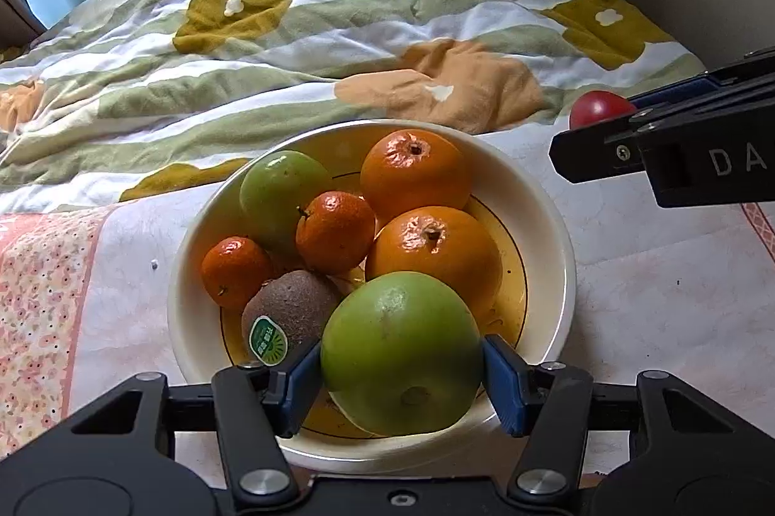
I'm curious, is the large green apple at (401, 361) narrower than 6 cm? Yes
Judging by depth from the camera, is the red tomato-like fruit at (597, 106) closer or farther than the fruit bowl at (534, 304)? Closer
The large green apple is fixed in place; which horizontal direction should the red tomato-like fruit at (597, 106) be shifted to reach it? Left
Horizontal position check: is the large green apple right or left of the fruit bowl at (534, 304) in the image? Left
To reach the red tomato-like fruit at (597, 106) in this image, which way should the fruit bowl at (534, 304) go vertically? Up
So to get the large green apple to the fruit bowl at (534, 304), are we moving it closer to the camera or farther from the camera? Farther
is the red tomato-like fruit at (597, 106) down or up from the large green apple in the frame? Up
